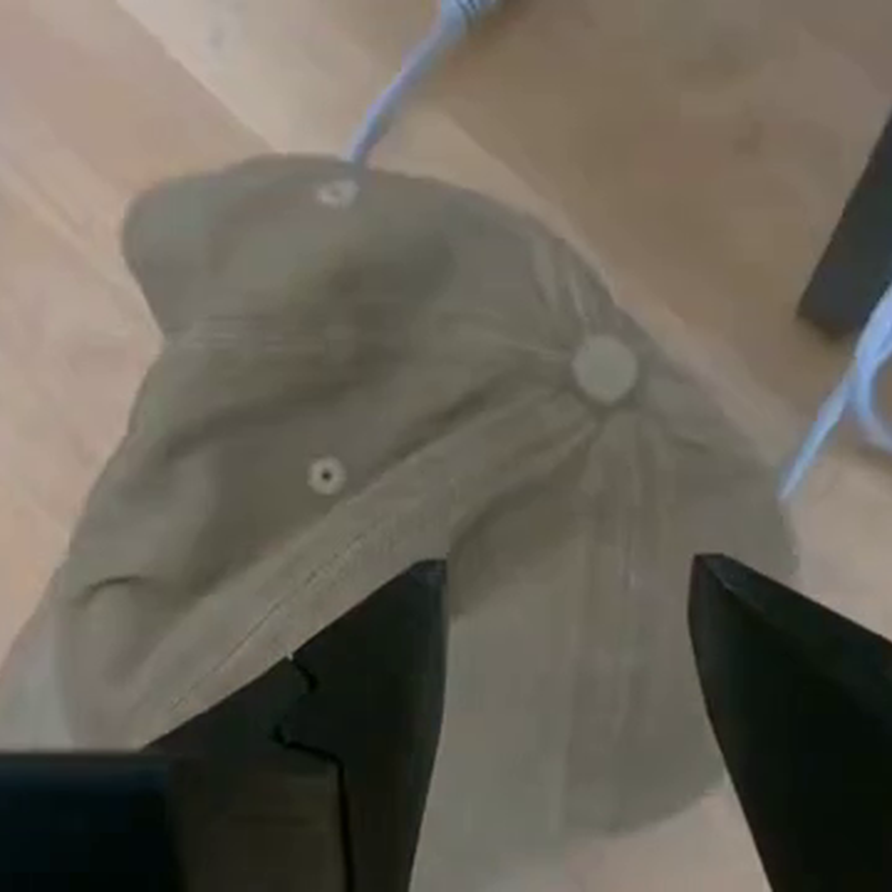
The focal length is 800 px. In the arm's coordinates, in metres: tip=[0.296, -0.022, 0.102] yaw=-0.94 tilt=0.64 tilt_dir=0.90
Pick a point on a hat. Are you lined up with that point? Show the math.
Hat: pixel (412, 407)
Going straight down, the gripper lands at: (595, 613)
Offset right in the image ≈ -0.038 m
Offset up in the image ≈ 0.044 m
Image right, in the arm's axes = (cos(yaw), sin(yaw)) = (cos(-0.94), sin(-0.94)) = (0.590, -0.808)
Image up, in the arm's axes = (-sin(yaw), cos(yaw)) = (0.808, 0.590)
Move = offset right * image right + offset up * image up = -0.038 * (0.590, -0.808) + 0.044 * (0.808, 0.590) = (0.013, 0.057) m
Target = tip + move = (0.296, -0.022) + (0.013, 0.057) = (0.309, 0.035) m
Distance to move = sqrt(0.013^2 + 0.057^2) = 0.058 m
Lined up (within 0.02 m)? 0.058 >= 0.02, so no
